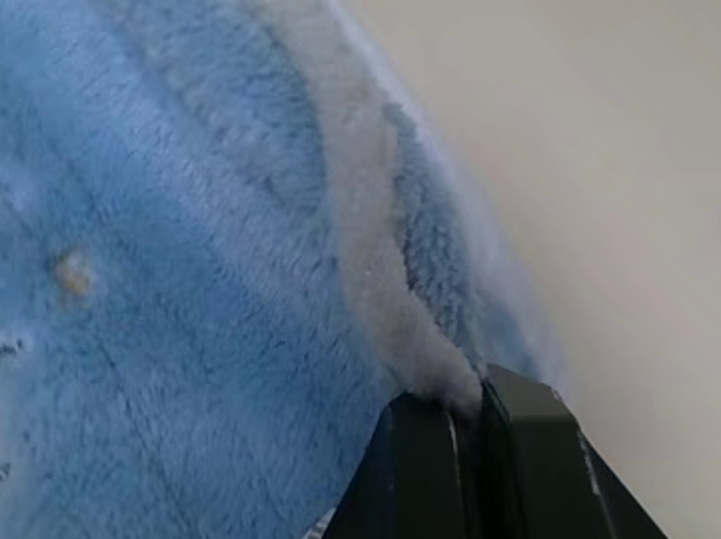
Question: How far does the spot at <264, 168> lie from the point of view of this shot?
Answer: ~10.9cm

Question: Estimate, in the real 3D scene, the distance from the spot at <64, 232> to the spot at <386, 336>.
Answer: ~4.5cm

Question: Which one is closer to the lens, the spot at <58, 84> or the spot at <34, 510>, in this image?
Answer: the spot at <34, 510>

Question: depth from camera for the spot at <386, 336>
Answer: ~9.4cm

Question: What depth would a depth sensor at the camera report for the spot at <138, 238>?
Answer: ~10.6cm

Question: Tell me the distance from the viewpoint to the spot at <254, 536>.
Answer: ~9.2cm

